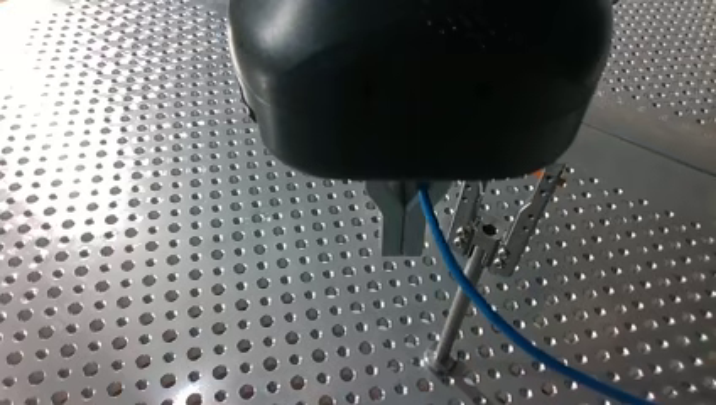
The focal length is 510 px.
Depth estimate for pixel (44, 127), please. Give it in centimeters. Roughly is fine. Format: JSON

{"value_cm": 42}

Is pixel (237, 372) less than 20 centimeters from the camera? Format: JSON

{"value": false}

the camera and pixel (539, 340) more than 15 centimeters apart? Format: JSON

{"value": true}

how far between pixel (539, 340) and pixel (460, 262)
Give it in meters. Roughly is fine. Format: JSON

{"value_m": 0.07}

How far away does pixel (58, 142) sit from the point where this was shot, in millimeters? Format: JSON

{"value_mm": 409}

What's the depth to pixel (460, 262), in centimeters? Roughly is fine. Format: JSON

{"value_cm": 36}

